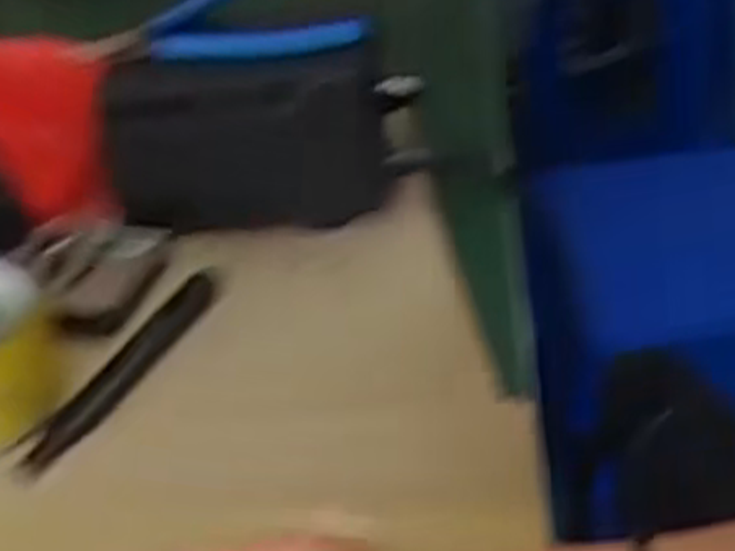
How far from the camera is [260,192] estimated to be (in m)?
0.597

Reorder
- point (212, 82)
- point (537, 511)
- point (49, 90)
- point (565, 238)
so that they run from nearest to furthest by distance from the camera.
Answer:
point (537, 511) < point (212, 82) < point (49, 90) < point (565, 238)

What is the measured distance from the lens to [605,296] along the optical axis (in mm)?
1447

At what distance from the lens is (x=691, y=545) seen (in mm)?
381

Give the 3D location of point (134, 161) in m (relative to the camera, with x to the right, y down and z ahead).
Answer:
(-0.118, -0.058, 0.594)

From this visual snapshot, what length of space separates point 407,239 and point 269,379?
0.121 metres

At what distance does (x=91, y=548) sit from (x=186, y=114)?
0.747 ft

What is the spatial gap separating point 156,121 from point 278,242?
8.7 cm

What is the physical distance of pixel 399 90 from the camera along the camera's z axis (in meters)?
0.627

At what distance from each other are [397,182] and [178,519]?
23.1cm

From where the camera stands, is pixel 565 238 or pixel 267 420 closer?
pixel 267 420

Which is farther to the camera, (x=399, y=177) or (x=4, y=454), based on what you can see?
(x=399, y=177)

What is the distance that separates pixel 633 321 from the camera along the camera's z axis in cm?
148.3

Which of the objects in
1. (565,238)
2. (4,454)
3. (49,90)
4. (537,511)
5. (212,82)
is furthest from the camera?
(565,238)

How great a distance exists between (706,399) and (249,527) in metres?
0.428

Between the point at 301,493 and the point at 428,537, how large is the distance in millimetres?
56

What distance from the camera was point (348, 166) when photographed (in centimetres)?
58.9

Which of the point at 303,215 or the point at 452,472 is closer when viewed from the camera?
the point at 452,472

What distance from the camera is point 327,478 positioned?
460 mm

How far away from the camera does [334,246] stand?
1.943ft

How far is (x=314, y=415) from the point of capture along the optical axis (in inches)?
19.21

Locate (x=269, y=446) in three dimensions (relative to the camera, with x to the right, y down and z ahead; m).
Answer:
(-0.039, 0.069, 0.476)

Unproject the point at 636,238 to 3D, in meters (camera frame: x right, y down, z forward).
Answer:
(0.347, -0.048, 1.452)
